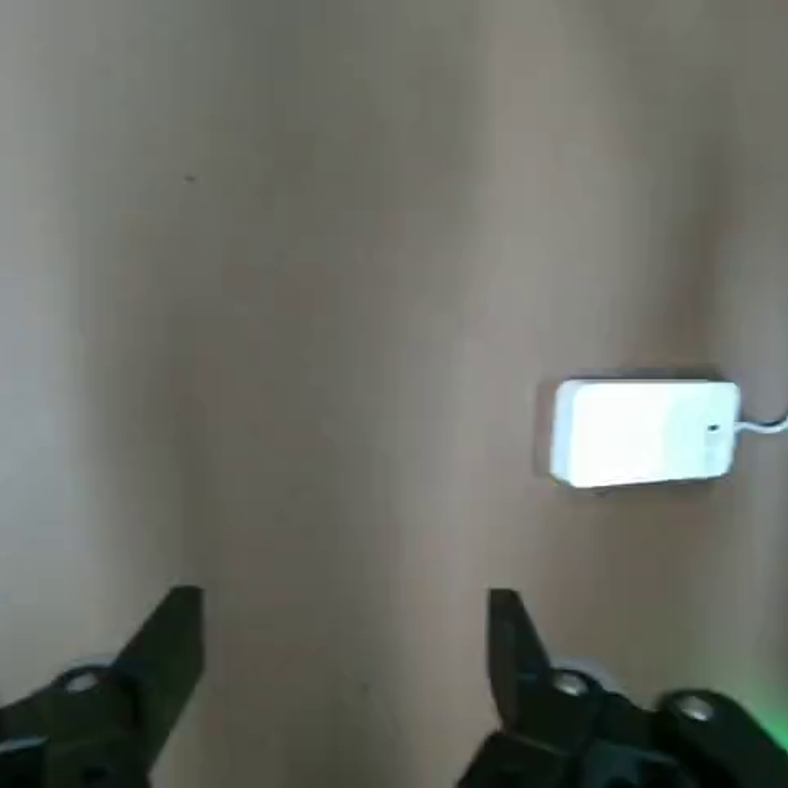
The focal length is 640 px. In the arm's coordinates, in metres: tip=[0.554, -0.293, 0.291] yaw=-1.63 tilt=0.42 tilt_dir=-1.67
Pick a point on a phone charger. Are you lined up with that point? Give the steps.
Phone charger: at (621, 434)
Spot straight below the gripper: (197, 421)
Error right in the picture ≈ 0.335 m
Error up in the picture ≈ -0.031 m
Picture right, in the arm's axes = (cos(yaw), sin(yaw)) = (cos(-1.63), sin(-1.63)) = (-0.059, -0.998)
Picture up, in the arm's axes = (-sin(yaw), cos(yaw)) = (0.998, -0.059)
Move = error right * picture right + error up * picture up = 0.335 * (-0.059, -0.998) + (-0.031) * (0.998, -0.059) = (-0.051, -0.333) m
Goal = tip + move = (0.554, -0.293) + (-0.051, -0.333) = (0.503, -0.626) m
Distance to move = sqrt((-0.051)^2 + (-0.333)^2) = 0.337 m
Lined up (within 0.02 m)? 0.337 >= 0.02, so no
